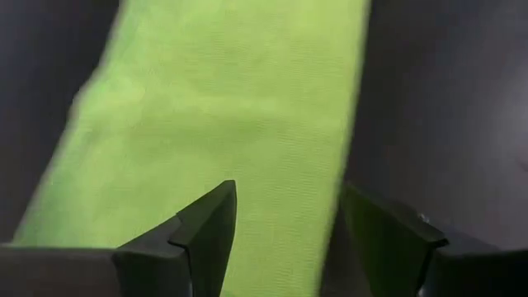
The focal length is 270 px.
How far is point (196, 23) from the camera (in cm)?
17.8
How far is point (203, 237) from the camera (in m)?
0.066
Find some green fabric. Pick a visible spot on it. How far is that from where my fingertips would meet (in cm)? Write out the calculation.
Where the fingertips would meet: at (291, 197), depth ≈ 11.0 cm
Green fabric: at (215, 103), depth ≈ 16.7 cm
Forward = object depth - fingertip depth = 16.7 - 11.0 = 5.7 cm
Right of the fingertips ≈ -4.2 cm
Down from the fingertips ≈ -4.9 cm
Distance = √(forward² + right² + down²) = √(5.7² + (-4.2)² + (-4.9)²) = 8.6 cm
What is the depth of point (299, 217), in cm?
15.7
